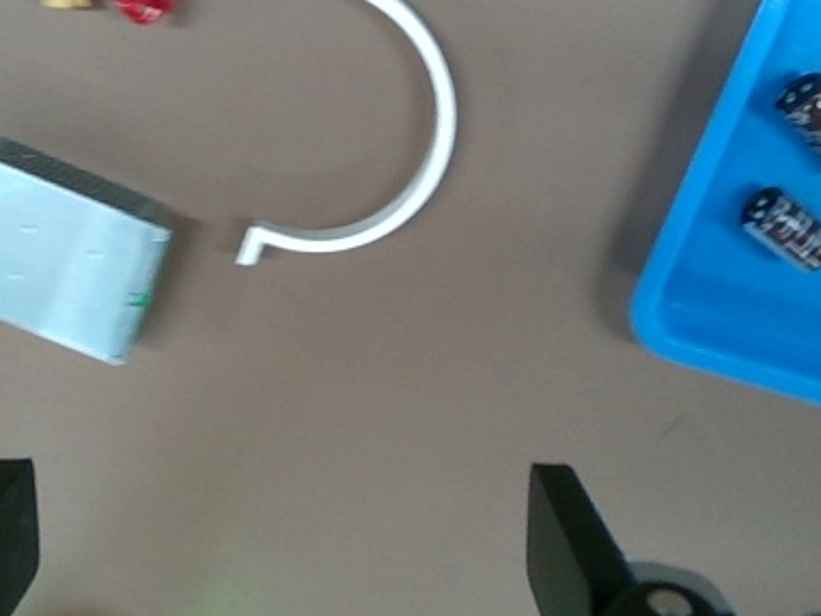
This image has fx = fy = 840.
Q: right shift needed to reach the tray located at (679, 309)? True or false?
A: True.
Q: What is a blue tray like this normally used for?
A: It is normally used for holding and organising small items.
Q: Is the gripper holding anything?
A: No, it's empty.
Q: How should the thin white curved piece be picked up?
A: Grip it gently across its narrow width.
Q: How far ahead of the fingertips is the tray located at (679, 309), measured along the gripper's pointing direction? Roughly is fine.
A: 0.35 metres.
